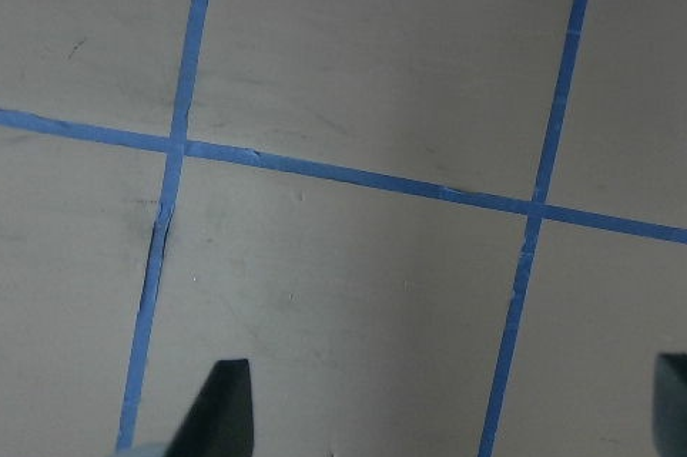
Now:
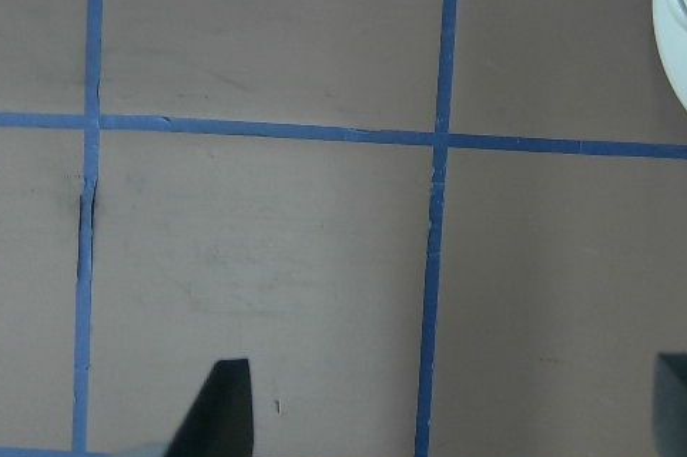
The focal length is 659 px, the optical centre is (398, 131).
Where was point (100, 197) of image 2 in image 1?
[175, 226]
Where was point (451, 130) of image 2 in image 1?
[548, 201]
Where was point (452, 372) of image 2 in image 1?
[513, 443]
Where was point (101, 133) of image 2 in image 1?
[185, 159]
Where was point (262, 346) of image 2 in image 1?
[324, 398]
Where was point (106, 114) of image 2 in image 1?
[192, 140]
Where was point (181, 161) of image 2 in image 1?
[266, 199]
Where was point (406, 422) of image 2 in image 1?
out of view
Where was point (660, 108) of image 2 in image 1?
out of view
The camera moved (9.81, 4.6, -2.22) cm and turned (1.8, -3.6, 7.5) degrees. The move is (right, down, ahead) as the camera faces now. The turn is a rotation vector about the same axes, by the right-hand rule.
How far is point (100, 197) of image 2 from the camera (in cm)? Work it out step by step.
In image 1: (175, 226)
Lens distortion: small
Without the rotation = (175, 226) rotated by (-1.8, 3.6, -7.5) degrees = (234, 271)
Parallax in x = 234 - 100 = 134 px
Pixels from centre = 234 - 398 = -164 px
Depth = (focal length * move right - pixels from centre * move ahead) / parallax = (659 * 9.81 - (-164) * (-2.22)) / 134 = (6464.79 - 364.08) / 134 = 6100.71 / 134 = 45.5 cm
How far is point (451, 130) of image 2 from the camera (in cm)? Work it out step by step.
In image 1: (548, 201)
Lens distortion: small
Without the rotation = (548, 201) rotated by (-1.8, 3.6, -7.5) degrees = (602, 200)
Parallax in x = 602 - 451 = 151 px
Pixels from centre = 602 - 398 = 204 px
Depth = (focal length * move right - pixels from centre * move ahead) / parallax = (659 * 9.81 - 204 * (-2.22)) / 151 = (6464.79 - (-452.88)) / 151 = 6917.67 / 151 = 45.8 cm
